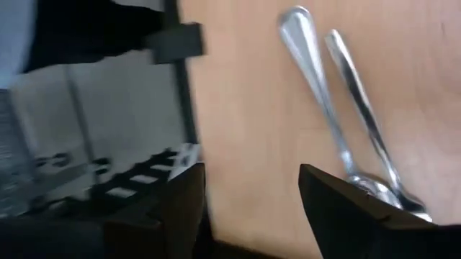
Q: Say whether the silver utensil seen at (412, 204) is left of the gripper.
(a) No
(b) Yes
A: a
Q: Teleop question: on the wrist feed, do I drive up or down to aim at the silver utensil seen at (412, 204)?
(a) down
(b) up
A: a
